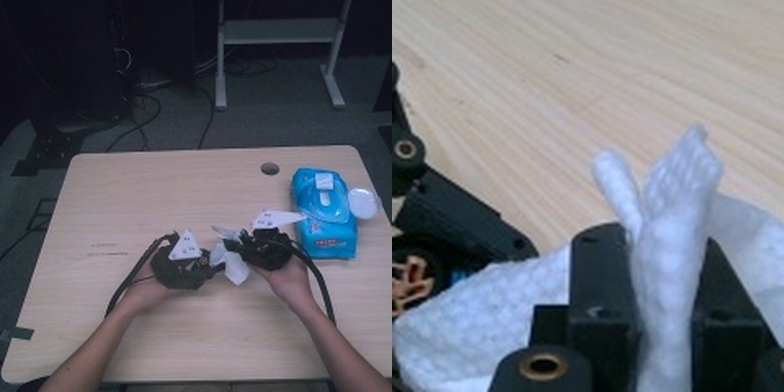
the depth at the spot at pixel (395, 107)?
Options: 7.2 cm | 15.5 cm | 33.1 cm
15.5 cm
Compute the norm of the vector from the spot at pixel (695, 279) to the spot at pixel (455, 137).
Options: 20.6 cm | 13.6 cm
20.6 cm
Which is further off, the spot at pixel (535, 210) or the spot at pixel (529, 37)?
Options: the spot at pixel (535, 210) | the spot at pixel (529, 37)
the spot at pixel (529, 37)
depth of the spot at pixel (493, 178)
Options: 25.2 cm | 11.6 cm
25.2 cm
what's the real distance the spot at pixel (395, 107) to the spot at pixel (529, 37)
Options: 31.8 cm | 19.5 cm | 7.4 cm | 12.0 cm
19.5 cm
